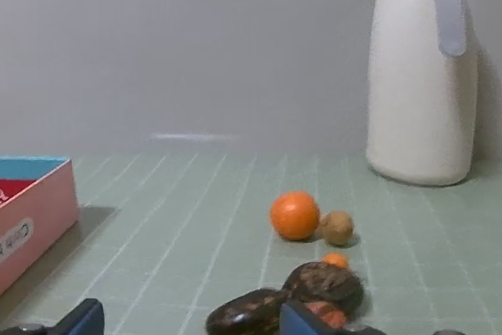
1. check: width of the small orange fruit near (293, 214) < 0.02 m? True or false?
false
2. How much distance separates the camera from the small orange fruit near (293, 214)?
32.9 cm
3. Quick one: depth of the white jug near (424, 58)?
38.2 cm
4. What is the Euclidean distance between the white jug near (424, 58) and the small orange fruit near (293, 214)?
22.7 cm
